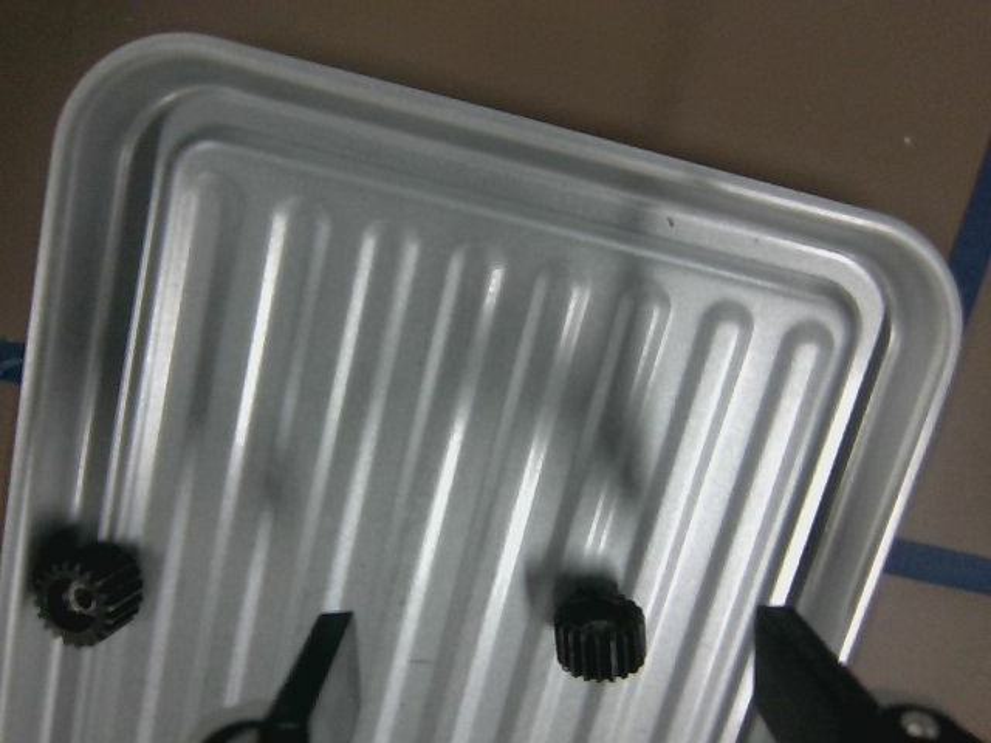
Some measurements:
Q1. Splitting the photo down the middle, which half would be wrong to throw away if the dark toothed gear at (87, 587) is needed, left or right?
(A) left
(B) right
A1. A

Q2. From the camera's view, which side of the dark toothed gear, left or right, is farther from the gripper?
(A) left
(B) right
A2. A

